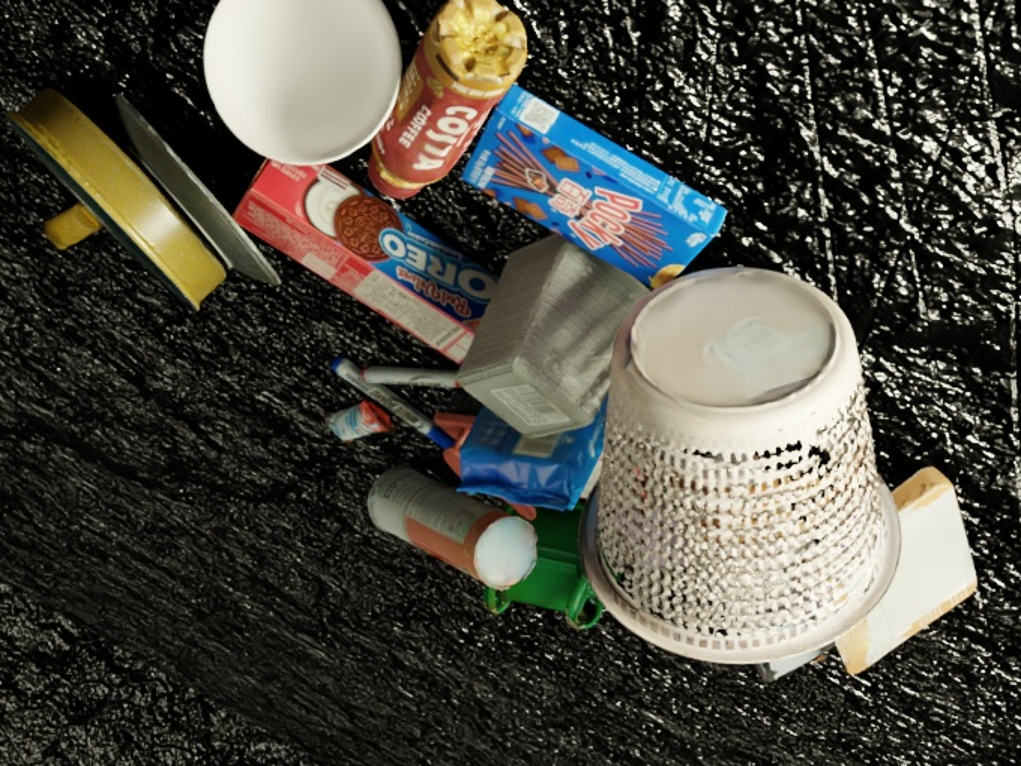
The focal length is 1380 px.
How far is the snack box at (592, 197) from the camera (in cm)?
88.0
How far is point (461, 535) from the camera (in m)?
1.296
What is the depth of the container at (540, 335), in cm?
96.8
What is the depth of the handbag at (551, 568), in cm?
132.4
